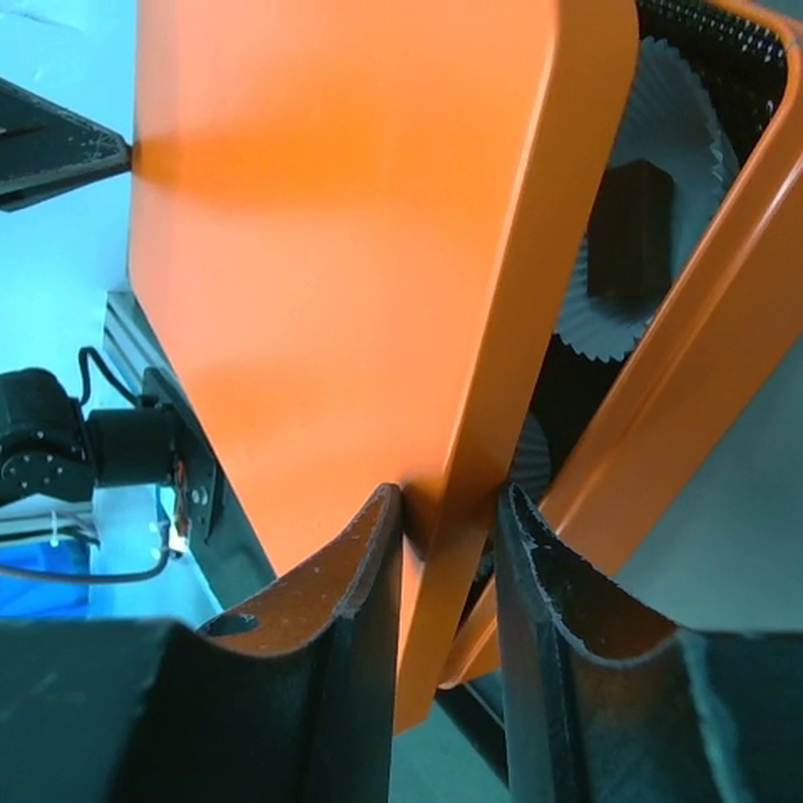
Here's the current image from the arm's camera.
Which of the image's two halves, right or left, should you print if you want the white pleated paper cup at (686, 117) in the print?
right

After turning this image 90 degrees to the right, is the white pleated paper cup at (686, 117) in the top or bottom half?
bottom

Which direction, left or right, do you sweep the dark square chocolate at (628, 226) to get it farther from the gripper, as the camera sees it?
right

